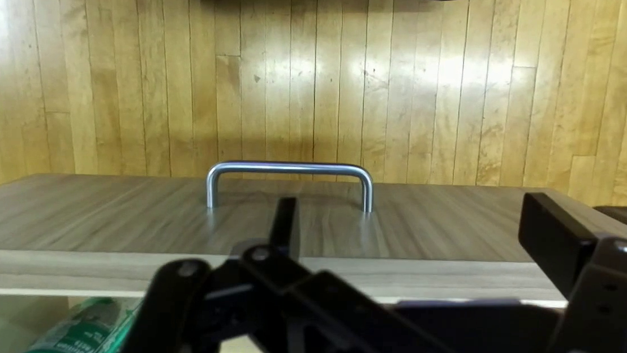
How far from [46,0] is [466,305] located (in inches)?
44.12

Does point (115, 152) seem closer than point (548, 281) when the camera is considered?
No

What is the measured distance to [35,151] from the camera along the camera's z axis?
1.013 metres

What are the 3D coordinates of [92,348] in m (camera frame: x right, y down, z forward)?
(-0.132, 0.103, 0.256)

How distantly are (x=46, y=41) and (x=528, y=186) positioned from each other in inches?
46.51

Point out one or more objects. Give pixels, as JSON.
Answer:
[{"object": "metal handle", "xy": [289, 168]}]

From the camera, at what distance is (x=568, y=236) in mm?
126

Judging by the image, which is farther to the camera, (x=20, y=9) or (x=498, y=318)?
(x=20, y=9)

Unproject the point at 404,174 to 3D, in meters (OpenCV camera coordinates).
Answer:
(0.226, -0.006, 1.014)

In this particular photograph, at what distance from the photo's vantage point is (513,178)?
100.7 cm

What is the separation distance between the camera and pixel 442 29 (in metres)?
0.932

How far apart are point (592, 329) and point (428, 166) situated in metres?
0.960

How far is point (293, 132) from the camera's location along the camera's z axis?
39.22 inches

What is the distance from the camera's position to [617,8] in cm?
89.8

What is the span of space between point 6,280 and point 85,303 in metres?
0.083

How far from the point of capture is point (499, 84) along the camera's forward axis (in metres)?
0.955

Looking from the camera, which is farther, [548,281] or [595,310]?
[548,281]

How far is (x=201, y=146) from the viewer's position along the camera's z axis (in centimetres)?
100.6
